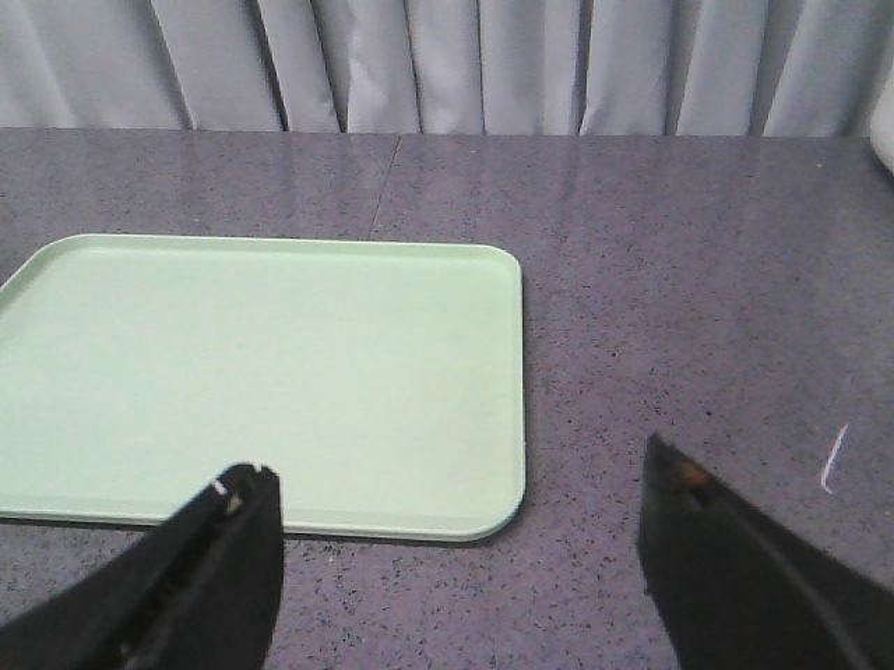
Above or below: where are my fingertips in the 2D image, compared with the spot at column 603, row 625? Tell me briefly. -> In the 2D image, the fingertips are above the spot at column 603, row 625.
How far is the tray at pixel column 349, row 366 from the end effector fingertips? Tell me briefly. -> About 13.0 inches.
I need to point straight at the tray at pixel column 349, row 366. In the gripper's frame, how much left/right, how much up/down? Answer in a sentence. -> You'd move 2.6 inches to the left and 4.4 inches down.
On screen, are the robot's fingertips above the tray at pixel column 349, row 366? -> No.
